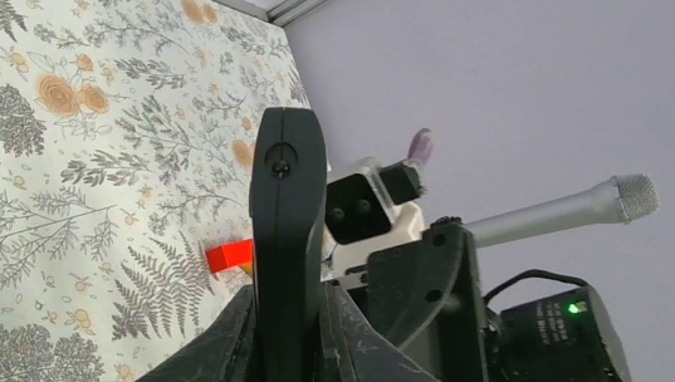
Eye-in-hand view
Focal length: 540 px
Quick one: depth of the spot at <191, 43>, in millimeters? about 690 mm
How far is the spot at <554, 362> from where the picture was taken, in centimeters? about 28.8 cm
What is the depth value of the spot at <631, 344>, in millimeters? about 763 mm
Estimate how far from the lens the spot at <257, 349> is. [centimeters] about 10.2 cm
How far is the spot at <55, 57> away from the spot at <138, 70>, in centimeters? about 10.5 cm
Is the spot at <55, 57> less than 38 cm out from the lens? no
